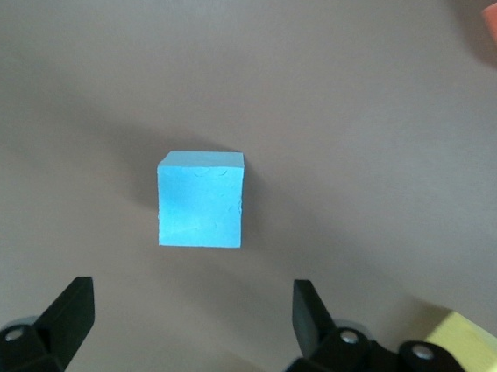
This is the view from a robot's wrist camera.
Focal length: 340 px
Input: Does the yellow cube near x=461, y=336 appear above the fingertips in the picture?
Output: no
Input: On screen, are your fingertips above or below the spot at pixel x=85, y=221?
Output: below
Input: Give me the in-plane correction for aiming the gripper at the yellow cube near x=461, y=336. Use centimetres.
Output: 22 centimeters to the right / 10 centimeters down
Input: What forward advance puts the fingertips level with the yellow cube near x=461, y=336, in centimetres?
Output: 11 centimeters
